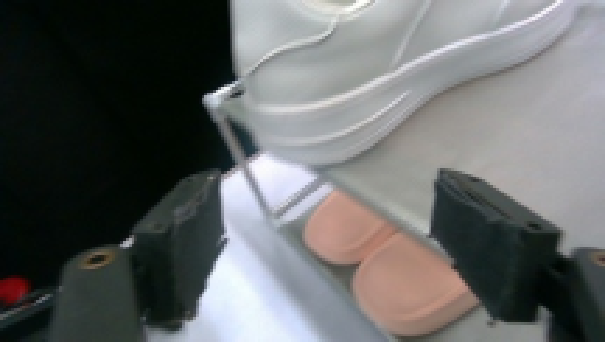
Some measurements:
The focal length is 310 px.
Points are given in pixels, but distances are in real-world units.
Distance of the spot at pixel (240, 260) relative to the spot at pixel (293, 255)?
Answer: 0.070 m.
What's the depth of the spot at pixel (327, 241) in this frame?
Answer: 0.335 m.
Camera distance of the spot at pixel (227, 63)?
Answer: 1.155 m.
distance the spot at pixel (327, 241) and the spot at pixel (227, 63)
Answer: 0.996 m.
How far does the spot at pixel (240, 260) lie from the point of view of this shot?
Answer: 0.390 m.
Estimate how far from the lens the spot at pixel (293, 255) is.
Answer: 0.372 m.
